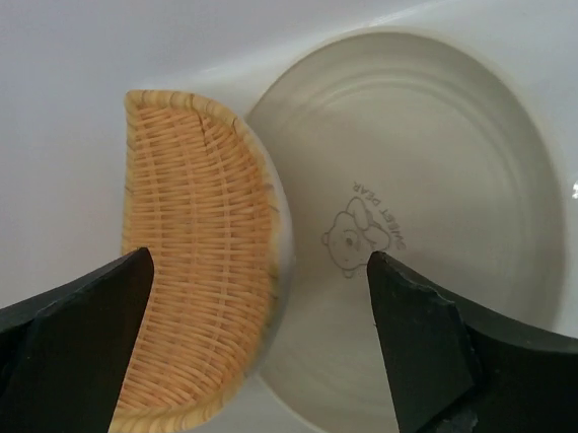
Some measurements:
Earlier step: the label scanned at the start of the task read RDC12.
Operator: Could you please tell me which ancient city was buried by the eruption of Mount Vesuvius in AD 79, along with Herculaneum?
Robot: Pompeii
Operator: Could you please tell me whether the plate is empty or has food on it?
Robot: The part of the plate in view is empty.
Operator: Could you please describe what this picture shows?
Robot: A woven wicker basket and a round, pale plate with a small cartoon animal drawing sit on a white surface, with two dark gripper fingers at the bottom of the view.
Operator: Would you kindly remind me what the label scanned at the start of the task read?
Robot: The label read RDC12.
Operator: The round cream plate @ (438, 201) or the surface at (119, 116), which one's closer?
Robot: In this photo, of the surface at (119, 116) and the round cream plate @ (438, 201), the one closer to the camera is the round cream plate @ (438, 201).
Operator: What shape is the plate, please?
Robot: The plate is round.
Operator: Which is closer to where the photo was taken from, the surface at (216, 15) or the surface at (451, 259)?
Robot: Of the surface at (216, 15) and the surface at (451, 259), nearest the camera position is the surface at (451, 259).
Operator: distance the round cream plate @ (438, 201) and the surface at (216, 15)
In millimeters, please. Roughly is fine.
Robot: Measured in 3D, the distance from the round cream plate @ (438, 201) to the surface at (216, 15) is 190 millimeters.
